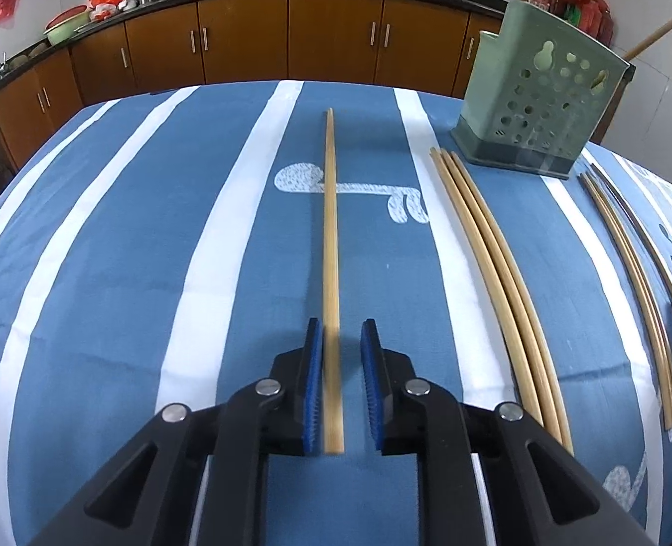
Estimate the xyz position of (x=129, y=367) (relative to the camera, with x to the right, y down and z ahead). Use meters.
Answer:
(-0.096, 0.046, 0.115)

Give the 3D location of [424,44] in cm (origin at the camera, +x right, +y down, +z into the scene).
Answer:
(37.6, -97.1, 100.1)

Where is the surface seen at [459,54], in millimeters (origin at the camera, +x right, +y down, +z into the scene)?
(549, -961, 1021)

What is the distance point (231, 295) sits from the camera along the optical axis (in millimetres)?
143

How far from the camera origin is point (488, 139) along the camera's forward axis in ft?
0.685

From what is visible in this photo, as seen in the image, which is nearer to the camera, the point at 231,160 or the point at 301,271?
the point at 301,271

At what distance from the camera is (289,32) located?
3.127 feet

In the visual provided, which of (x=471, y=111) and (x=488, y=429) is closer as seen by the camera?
(x=488, y=429)

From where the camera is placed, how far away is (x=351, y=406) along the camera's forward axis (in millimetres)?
116

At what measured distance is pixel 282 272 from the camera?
0.152 meters

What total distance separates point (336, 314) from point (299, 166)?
0.118 meters

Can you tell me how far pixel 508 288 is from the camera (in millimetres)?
149

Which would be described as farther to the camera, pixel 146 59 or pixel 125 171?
pixel 146 59

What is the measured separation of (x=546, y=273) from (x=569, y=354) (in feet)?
0.185

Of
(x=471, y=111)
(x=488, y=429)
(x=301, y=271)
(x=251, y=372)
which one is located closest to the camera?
(x=488, y=429)

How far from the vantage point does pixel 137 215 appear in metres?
0.170

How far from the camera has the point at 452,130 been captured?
25.5 cm

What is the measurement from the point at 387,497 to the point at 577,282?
0.175m

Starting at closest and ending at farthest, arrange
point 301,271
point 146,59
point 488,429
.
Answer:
point 488,429 → point 301,271 → point 146,59

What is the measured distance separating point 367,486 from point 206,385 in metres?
0.077

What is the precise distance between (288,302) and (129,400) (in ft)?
0.299

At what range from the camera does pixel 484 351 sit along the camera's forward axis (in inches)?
5.19

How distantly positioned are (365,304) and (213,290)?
7.5cm
